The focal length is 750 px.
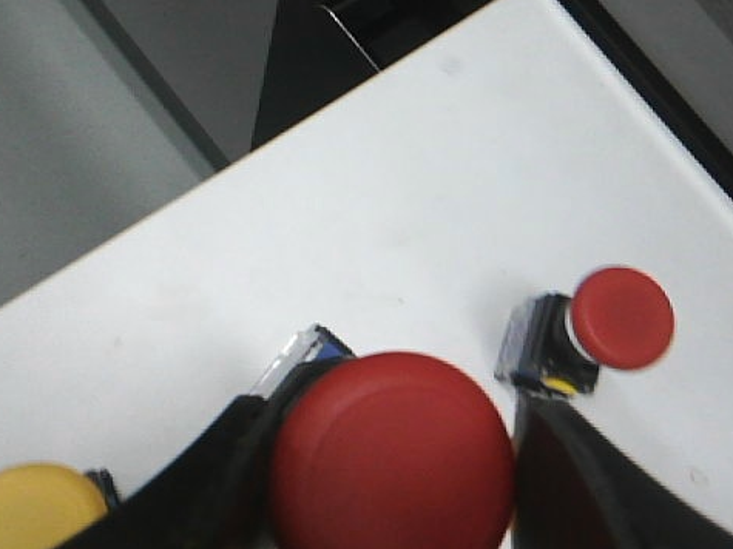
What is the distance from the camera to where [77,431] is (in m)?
0.28

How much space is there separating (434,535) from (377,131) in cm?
24.8

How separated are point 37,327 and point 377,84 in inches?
6.83

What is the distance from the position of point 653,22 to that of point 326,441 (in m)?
0.32

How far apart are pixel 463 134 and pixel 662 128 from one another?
0.10 metres

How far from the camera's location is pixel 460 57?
1.167ft

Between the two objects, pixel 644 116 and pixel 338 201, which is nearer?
pixel 338 201

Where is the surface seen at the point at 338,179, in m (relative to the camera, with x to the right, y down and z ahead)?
(-0.012, -0.041, 0.325)

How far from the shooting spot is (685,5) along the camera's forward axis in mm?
331

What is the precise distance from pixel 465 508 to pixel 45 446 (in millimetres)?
207

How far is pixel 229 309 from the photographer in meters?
0.30

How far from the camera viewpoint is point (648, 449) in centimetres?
32.0

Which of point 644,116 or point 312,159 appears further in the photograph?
point 644,116

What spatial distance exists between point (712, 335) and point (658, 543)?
29.6cm

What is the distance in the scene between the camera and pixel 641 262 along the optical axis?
0.35 meters

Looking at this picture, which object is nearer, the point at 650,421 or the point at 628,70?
the point at 650,421

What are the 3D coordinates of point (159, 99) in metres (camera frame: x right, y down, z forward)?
(-0.294, -0.249, 1.097)

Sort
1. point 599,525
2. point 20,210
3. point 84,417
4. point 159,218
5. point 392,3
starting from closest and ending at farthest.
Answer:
point 599,525 → point 84,417 → point 159,218 → point 392,3 → point 20,210

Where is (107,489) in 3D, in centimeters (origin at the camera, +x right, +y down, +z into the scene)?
(-8.4, 7.0, 25.0)

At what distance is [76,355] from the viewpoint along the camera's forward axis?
0.28 metres

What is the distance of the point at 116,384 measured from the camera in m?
0.28

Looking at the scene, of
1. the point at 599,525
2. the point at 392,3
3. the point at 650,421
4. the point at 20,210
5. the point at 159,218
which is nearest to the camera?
the point at 599,525

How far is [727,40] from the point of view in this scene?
1.064 ft
